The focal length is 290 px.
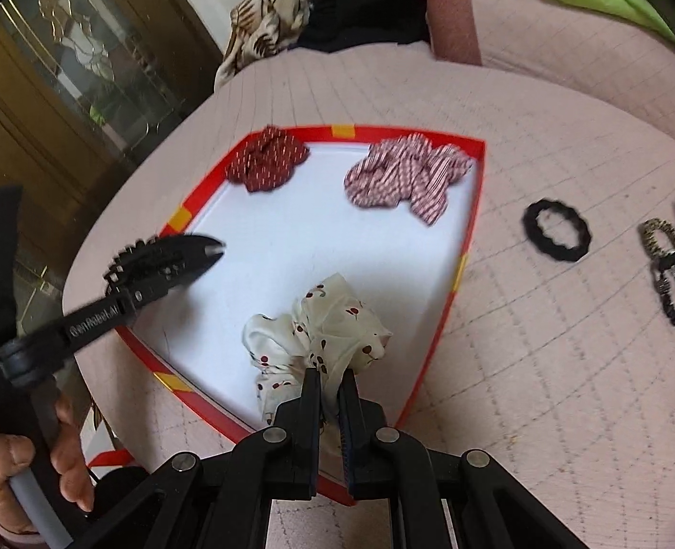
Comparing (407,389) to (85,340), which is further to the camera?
(407,389)

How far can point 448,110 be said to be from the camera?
0.29 m

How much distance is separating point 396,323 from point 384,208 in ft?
0.30

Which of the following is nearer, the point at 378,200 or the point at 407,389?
the point at 407,389

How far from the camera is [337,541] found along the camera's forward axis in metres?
0.11

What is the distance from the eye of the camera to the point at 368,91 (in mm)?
361

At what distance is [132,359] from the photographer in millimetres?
219

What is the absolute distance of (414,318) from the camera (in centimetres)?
16.8

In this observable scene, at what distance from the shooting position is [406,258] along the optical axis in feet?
0.62

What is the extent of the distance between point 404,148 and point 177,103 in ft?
3.42

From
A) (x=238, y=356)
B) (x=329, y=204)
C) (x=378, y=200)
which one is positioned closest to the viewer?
(x=238, y=356)

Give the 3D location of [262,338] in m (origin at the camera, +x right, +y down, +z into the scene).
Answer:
(-0.034, 0.029, 0.129)

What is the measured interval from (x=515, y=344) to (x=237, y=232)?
0.23 meters

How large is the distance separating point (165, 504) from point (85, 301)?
457 millimetres

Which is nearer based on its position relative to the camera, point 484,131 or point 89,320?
point 89,320

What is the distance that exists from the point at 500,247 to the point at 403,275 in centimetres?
7.4

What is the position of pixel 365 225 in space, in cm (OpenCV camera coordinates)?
(2.0, -3.7, 21.4)

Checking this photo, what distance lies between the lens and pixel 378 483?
2.33 inches

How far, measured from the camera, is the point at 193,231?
27.9 cm

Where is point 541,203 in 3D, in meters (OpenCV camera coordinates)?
(0.157, -0.058, 0.183)

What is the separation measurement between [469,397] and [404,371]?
40mm

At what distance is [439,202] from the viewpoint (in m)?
0.19

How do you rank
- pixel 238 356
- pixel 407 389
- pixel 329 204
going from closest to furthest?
pixel 407 389 < pixel 238 356 < pixel 329 204
